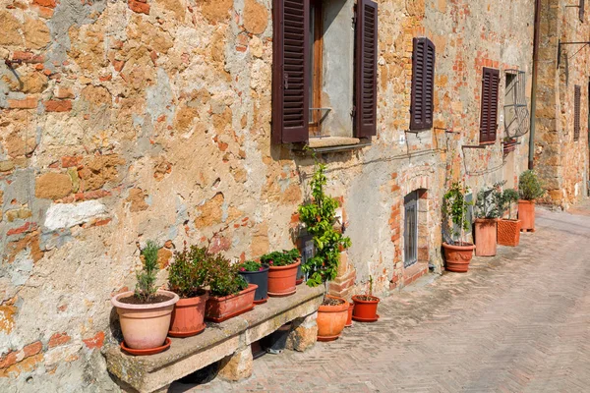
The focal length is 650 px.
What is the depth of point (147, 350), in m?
4.145
